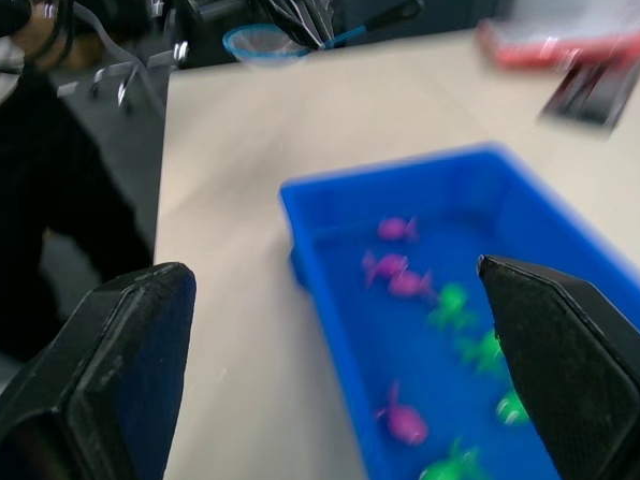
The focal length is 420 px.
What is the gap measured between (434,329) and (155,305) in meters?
0.245

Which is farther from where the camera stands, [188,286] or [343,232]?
[343,232]

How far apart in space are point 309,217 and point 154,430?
0.884ft

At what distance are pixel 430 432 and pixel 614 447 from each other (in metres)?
0.190

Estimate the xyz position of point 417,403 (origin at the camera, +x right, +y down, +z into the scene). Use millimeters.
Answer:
(57, 95, 245)

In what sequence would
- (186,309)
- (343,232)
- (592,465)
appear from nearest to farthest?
(592,465) → (186,309) → (343,232)

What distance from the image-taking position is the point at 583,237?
26.6 cm

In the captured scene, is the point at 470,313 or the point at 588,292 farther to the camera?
the point at 470,313

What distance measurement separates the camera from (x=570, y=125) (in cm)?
50.7

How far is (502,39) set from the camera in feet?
2.073

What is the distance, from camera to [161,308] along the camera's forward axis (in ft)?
0.240

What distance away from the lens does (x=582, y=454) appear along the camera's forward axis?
0.064m

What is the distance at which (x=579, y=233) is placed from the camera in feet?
0.884

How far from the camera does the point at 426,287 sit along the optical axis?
31.2cm

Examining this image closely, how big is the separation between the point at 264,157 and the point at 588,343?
457mm

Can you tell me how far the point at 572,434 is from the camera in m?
0.066

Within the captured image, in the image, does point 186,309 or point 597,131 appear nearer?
point 186,309

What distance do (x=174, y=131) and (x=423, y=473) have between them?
0.526 meters

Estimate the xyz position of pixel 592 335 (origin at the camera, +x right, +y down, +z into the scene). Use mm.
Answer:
(41, 14, 62)

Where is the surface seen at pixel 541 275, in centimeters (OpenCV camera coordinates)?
(4.0, 0.6, 7.6)

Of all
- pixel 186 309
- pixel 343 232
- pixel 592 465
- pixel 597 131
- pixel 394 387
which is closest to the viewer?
pixel 592 465

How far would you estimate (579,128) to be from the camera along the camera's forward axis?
0.501 meters

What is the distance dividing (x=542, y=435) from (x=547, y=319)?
0.021 m
